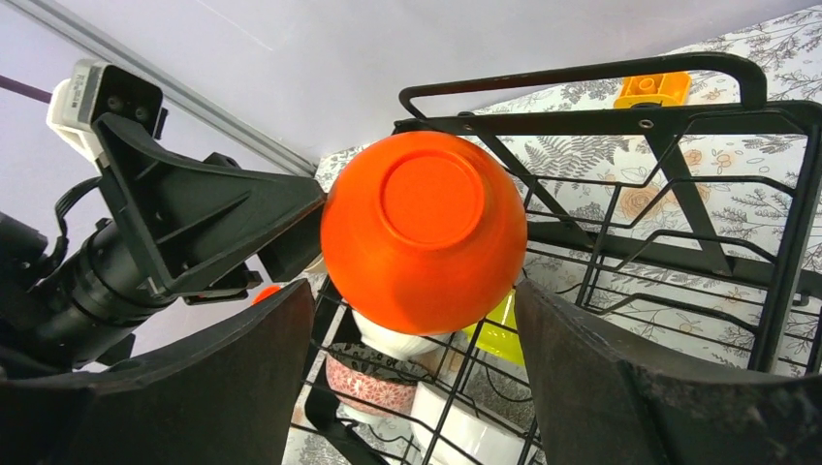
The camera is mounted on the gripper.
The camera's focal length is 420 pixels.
**Next, the distance between the glossy orange bowl at (424, 232) and the floral cloth at (780, 43). Use metres.**
Around 0.430 meters.

**check: width of the glossy orange bowl at (424, 232) < 0.044 meters? Return a boolean.**
False

**what depth is the floral cloth at (780, 43) at
Use metres.**
Around 0.384 meters.

